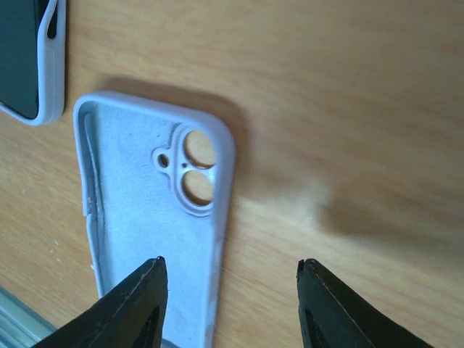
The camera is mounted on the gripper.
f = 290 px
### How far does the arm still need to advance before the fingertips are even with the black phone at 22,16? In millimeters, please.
Approximately 58 mm.

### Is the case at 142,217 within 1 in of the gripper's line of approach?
nope

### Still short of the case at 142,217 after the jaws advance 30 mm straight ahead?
yep

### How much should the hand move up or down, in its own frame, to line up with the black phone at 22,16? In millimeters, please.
You'd move 79 mm up.

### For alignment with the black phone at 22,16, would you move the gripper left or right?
Left, I think.

